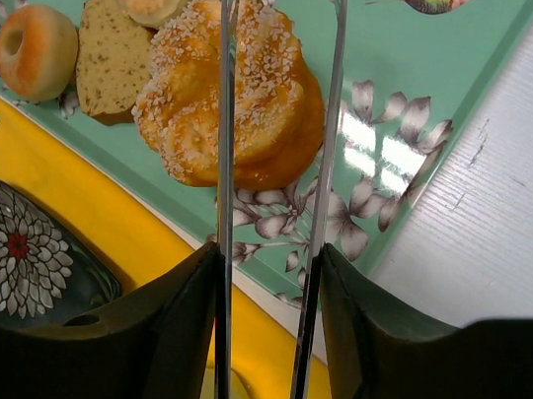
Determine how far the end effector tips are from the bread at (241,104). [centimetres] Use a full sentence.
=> The bread at (241,104) lies roughly 10.8 centimetres from the fingertips.
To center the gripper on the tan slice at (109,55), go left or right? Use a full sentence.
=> To bring the tool in line with the tan slice at (109,55), nudge it left.
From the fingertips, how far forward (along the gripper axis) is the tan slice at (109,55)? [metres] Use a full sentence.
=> The forward distance from the fingertips along the gripper's pointing direction to the tan slice at (109,55) is 0.226 metres.
